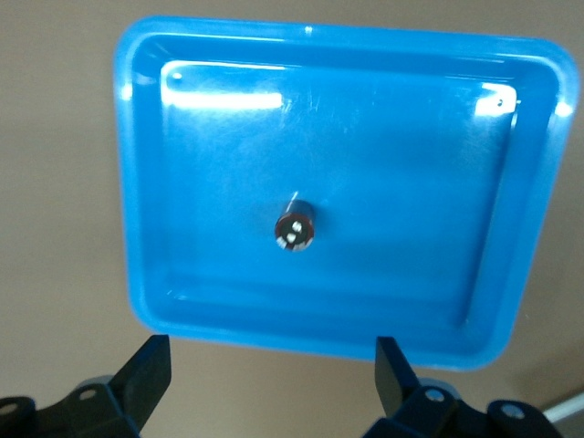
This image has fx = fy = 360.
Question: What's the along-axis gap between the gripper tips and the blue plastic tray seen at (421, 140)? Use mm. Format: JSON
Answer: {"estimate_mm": 135}

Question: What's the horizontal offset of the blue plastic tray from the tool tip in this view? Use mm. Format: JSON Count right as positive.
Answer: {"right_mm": 113}

